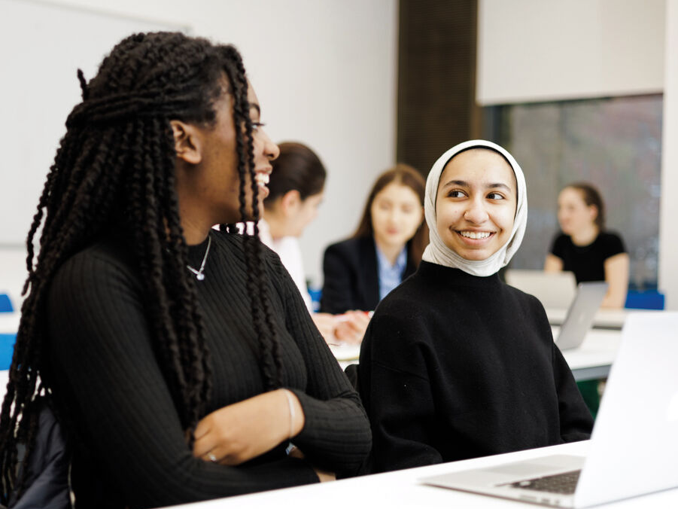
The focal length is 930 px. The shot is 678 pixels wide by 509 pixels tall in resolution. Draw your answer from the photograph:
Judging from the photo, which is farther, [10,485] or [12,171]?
[12,171]

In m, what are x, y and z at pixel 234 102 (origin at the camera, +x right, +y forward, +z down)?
(-0.16, 1.40, -0.23)

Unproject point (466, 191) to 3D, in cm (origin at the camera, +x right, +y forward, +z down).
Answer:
(25, 187, -13)

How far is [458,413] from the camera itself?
1.72m

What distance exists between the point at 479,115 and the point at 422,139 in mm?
570

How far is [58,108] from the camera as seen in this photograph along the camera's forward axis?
5554mm

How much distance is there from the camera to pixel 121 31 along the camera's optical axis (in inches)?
233

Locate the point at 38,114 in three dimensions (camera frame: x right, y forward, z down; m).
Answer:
(-1.78, 5.45, -0.83)

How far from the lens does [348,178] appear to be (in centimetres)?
751

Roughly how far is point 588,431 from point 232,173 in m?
0.97

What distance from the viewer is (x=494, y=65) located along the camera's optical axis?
7.22 meters

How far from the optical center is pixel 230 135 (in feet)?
4.57

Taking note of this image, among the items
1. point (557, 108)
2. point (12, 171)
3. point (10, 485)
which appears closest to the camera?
point (10, 485)

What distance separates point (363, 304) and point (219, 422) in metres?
2.65

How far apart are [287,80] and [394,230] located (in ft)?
11.0

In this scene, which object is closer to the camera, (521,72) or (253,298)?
(253,298)

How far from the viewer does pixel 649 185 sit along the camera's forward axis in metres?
6.60

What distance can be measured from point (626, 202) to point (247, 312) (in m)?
5.68

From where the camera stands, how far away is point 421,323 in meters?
1.74

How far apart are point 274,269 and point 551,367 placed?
2.11 ft

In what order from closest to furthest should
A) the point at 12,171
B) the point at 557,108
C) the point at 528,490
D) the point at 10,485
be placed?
1. the point at 528,490
2. the point at 10,485
3. the point at 12,171
4. the point at 557,108

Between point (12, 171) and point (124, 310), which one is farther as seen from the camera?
point (12, 171)

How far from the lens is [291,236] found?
3639 millimetres
